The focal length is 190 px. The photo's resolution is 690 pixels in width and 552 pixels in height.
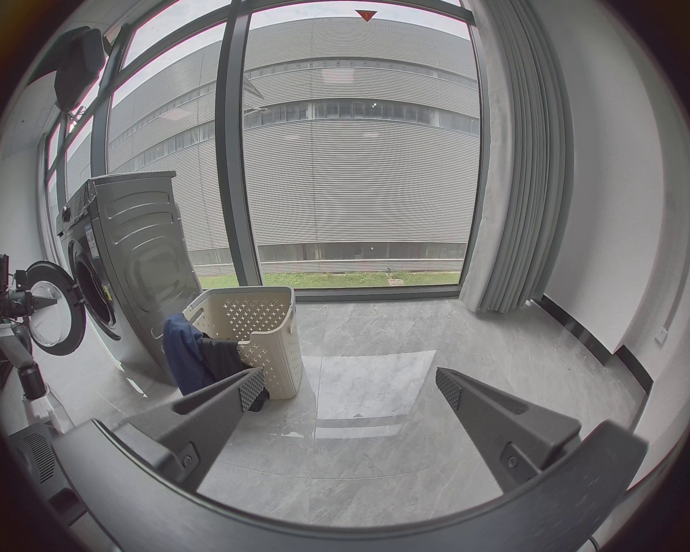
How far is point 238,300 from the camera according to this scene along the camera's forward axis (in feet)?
2.152

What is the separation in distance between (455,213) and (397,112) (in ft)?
2.290

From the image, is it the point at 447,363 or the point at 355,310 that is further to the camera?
the point at 355,310

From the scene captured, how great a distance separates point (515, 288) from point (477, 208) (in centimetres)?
55.2

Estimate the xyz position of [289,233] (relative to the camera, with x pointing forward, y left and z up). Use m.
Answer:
(1.081, 0.332, 0.255)

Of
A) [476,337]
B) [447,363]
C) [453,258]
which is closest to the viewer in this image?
[447,363]

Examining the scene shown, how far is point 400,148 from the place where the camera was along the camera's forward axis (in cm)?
88.4

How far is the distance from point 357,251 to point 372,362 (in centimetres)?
65.8

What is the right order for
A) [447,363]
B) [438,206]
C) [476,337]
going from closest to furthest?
1. [447,363]
2. [476,337]
3. [438,206]

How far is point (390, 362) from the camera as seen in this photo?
29.52 inches

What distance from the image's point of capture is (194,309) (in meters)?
0.541

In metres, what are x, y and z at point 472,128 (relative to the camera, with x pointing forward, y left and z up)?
(0.806, -0.776, 0.898)

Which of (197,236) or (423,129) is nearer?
(423,129)

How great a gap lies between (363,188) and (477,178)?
0.746 m

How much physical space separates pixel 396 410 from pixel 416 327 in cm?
49.5

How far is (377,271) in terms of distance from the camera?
1.212m

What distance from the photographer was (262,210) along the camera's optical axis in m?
1.012

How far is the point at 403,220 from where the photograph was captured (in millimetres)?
1069

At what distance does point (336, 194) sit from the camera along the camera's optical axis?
3.256 feet

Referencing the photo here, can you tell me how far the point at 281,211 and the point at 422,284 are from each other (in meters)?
1.042

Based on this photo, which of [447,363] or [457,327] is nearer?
[447,363]

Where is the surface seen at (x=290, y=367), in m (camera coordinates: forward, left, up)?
(0.535, 0.172, -0.288)

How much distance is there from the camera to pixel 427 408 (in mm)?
540
